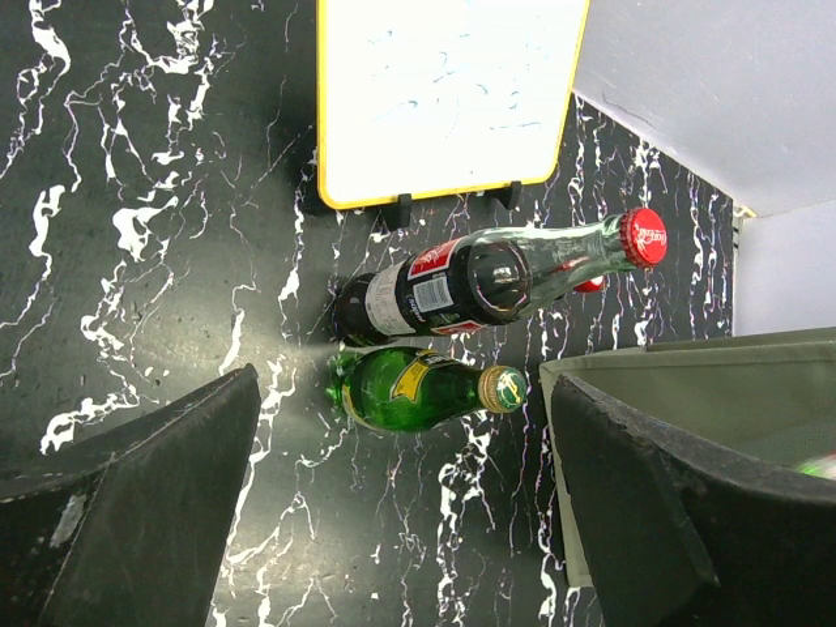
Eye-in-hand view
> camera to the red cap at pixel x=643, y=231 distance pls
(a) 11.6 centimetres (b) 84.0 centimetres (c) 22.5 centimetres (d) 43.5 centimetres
c
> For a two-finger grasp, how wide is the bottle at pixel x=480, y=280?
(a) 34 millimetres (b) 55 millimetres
b
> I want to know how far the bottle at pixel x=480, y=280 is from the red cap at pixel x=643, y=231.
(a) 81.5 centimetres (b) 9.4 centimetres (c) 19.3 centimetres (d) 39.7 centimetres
b
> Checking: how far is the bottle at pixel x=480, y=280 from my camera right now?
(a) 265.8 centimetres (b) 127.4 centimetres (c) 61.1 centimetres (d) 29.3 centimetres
d
